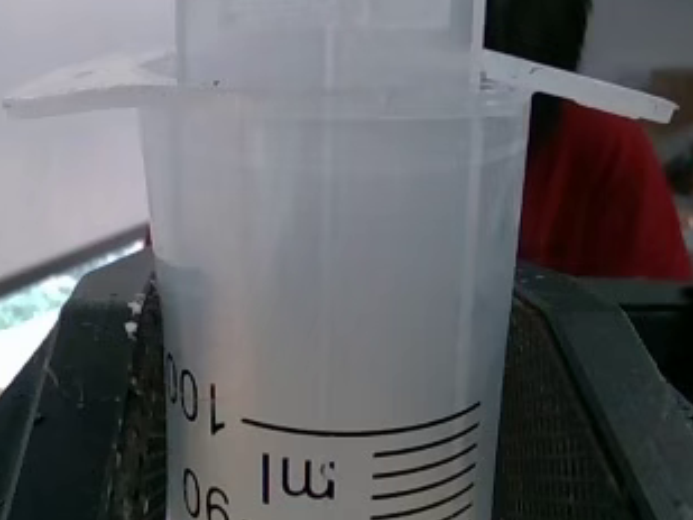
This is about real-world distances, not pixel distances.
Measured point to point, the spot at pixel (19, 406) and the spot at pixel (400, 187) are 3.7 cm apart.
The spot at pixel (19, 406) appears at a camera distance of 7.1 cm.
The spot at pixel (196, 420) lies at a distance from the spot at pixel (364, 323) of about 2.0 cm.
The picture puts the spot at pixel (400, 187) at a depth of 7.6 cm.
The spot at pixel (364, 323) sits 7.8 cm from the camera.
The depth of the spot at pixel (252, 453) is 8.3 cm.
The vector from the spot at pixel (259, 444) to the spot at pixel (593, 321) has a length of 3.2 cm.
